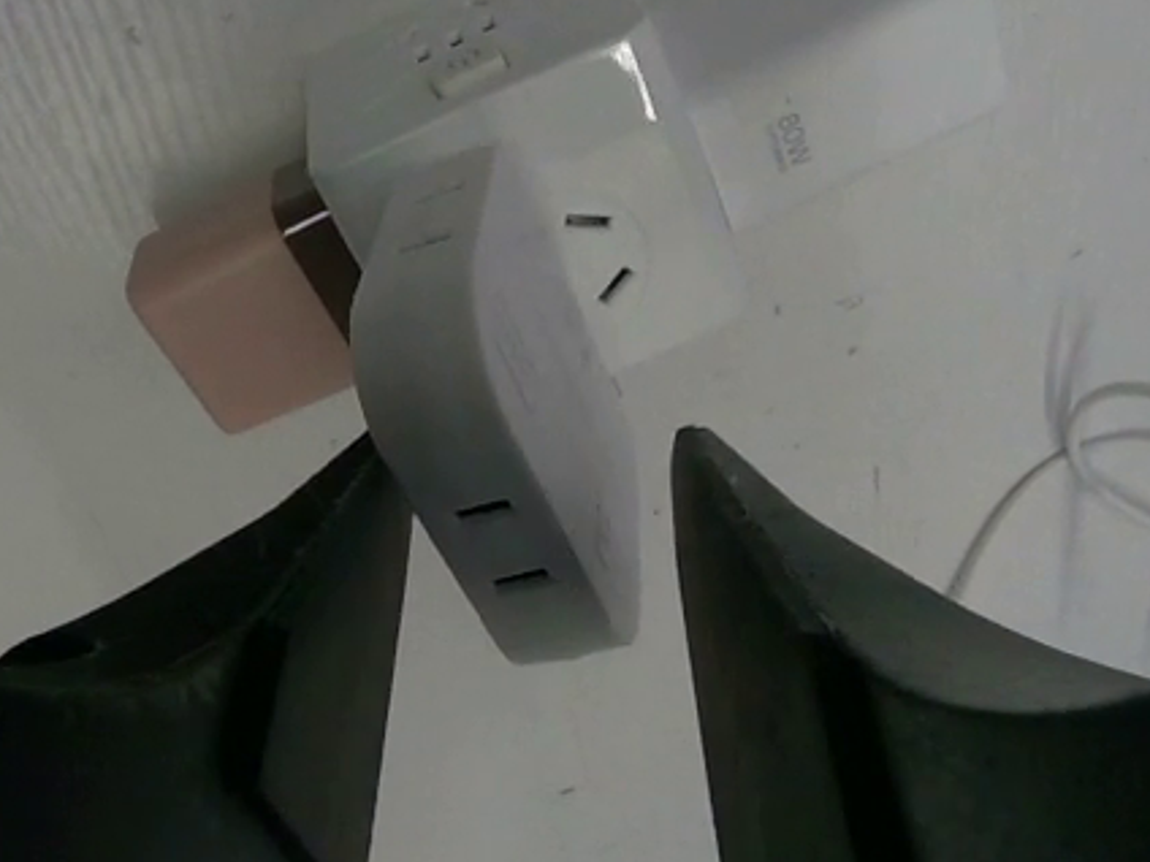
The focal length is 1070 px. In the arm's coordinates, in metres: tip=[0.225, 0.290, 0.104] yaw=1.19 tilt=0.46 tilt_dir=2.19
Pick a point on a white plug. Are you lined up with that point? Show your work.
White plug: at (489, 399)
Spot straight below the gripper: (535, 421)
Error right in the picture ≈ -0.010 m
Error up in the picture ≈ 0.021 m
Picture right, in the arm's axes = (cos(yaw), sin(yaw)) = (cos(1.19), sin(1.19)) = (0.372, 0.928)
Picture up, in the arm's axes = (-sin(yaw), cos(yaw)) = (-0.928, 0.372)
Move = error right * picture right + error up * picture up = -0.010 * (0.372, 0.928) + 0.021 * (-0.928, 0.372) = (-0.023, -0.001) m
New position = tip + move = (0.225, 0.290) + (-0.023, -0.001) = (0.202, 0.289) m
Length of the move = sqrt((-0.023)^2 + (-0.001)^2) = 0.023 m
Lined up (within 0.02 m)? 0.023 >= 0.02, so no
